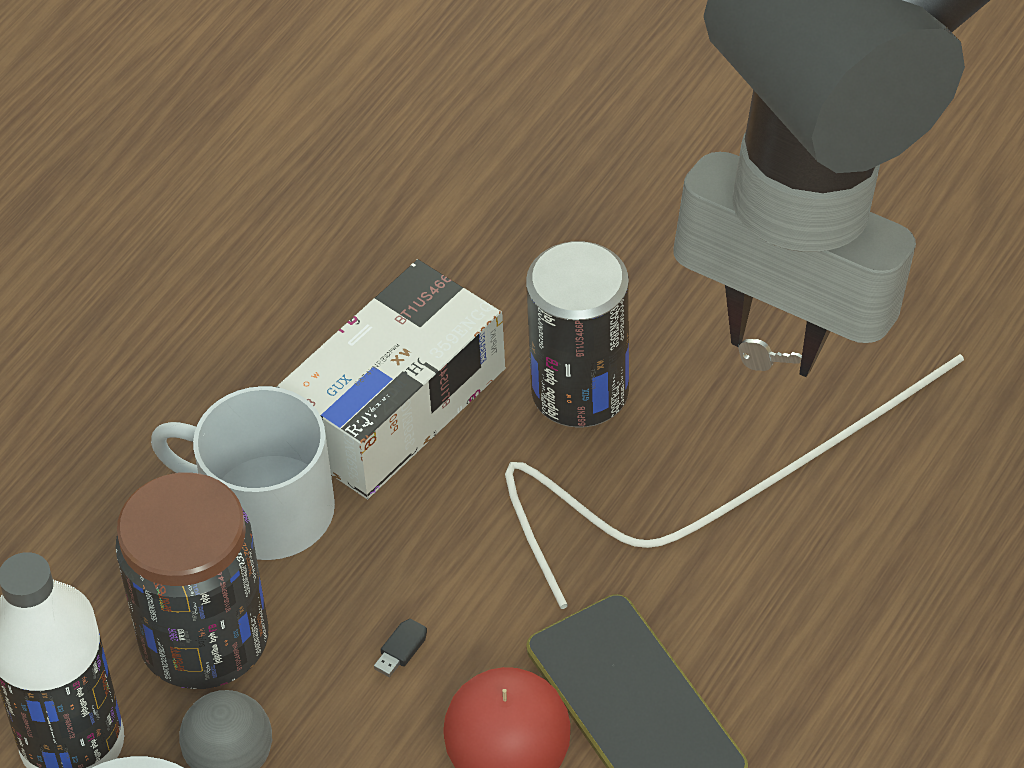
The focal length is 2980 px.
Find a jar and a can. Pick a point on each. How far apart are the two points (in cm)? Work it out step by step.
Jar: pixel (192, 580), depth ≈ 178.5 cm
Can: pixel (578, 333), depth ≈ 191.4 cm
Offset across the image ≈ 27.8 cm
Depth offset = 191.4 - 178.5 = 12.9 cm
Distance = sqrt(offset across the image^2 + depth offset^2) = sqrt(27.8^2 + 12.9^2) = 30.6 cm
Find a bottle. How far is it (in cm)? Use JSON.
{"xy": [54, 670], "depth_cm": 174.1}
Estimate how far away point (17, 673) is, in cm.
174.2
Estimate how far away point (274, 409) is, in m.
1.946
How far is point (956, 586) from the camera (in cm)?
190.8
